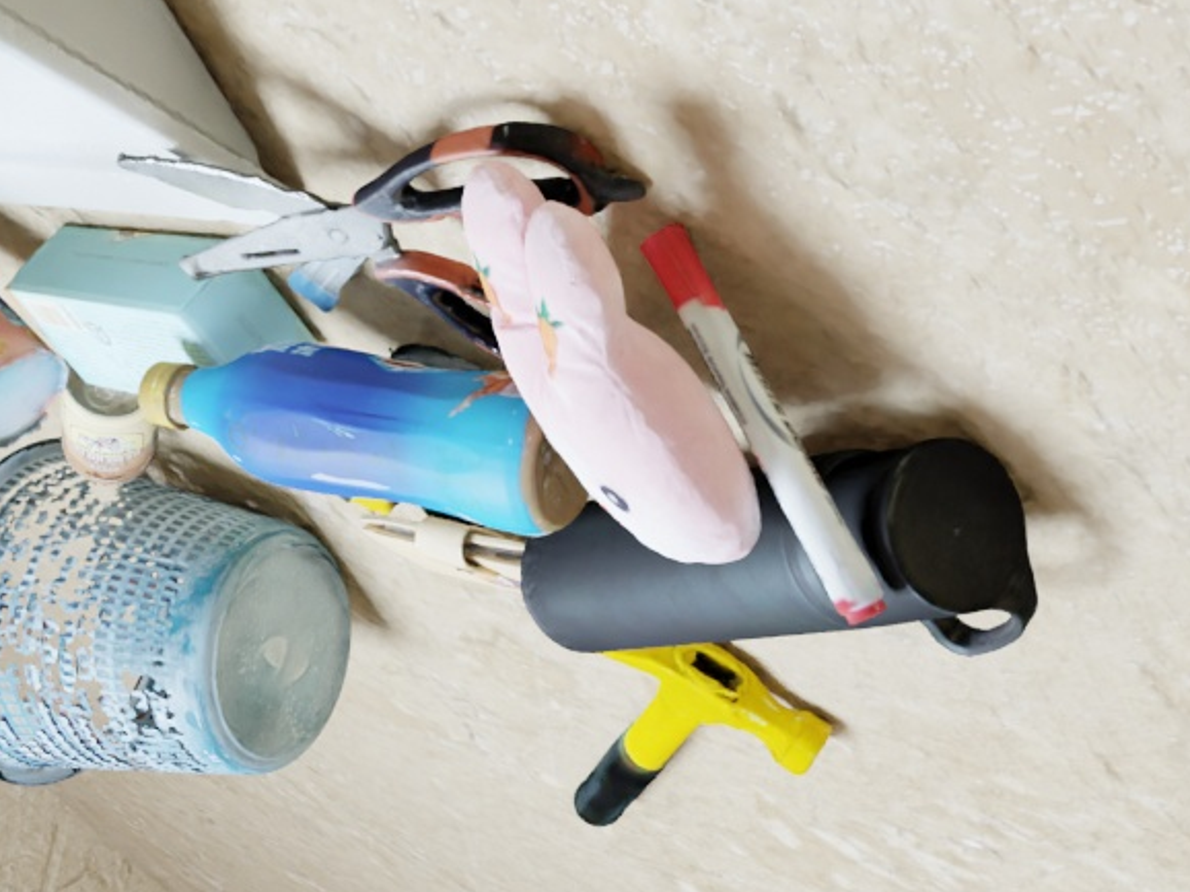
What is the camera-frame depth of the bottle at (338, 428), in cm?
80.8
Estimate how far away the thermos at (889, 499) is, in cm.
72.9
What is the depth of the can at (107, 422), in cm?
109.7
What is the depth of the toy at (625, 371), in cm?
64.4
